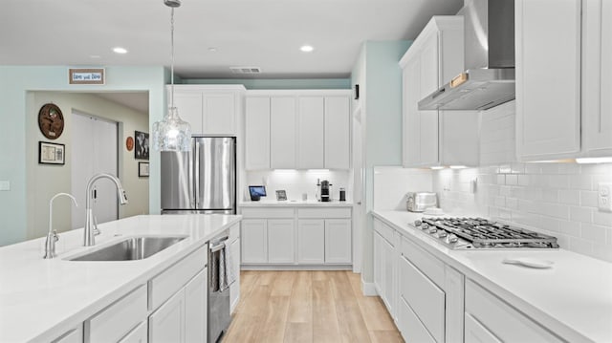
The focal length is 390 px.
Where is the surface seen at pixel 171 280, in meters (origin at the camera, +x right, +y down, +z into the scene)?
(-0.67, 0.55, 1.95)

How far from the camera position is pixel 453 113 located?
3.11 m

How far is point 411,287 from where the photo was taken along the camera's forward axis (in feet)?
8.58

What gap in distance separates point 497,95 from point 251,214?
356 centimetres

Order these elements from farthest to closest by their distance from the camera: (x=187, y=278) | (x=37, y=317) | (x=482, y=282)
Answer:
1. (x=187, y=278)
2. (x=482, y=282)
3. (x=37, y=317)

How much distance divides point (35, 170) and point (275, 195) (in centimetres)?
331

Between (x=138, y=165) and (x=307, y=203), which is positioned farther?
(x=138, y=165)

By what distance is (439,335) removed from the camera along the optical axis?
203cm

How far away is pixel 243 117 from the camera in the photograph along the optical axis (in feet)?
17.9

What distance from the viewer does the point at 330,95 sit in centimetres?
544

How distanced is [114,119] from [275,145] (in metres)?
3.77

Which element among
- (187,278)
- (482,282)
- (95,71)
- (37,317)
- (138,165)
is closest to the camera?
(37,317)

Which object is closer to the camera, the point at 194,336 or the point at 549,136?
the point at 549,136

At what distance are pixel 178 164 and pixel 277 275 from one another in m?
1.96

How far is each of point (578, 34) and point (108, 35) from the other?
13.5 ft

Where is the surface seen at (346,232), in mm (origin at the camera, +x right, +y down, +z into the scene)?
(547, 824, 5246)

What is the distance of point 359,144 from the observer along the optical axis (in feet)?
16.8

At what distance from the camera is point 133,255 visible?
246 centimetres

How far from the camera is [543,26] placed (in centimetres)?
165

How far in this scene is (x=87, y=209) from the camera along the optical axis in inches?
81.2

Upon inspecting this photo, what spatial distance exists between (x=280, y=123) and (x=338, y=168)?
40.7 inches

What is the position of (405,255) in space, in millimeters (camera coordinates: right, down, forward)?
(705, 594, 2750)

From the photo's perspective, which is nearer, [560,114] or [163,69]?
[560,114]
